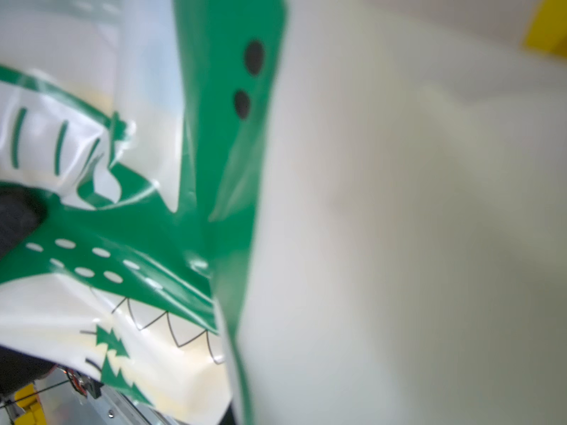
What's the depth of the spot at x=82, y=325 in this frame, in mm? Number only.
124
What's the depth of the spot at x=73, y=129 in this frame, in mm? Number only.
89
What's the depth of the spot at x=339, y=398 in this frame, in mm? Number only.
90
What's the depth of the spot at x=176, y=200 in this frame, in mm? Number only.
97
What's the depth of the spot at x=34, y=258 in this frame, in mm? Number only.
109
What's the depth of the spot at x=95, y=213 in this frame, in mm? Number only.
102
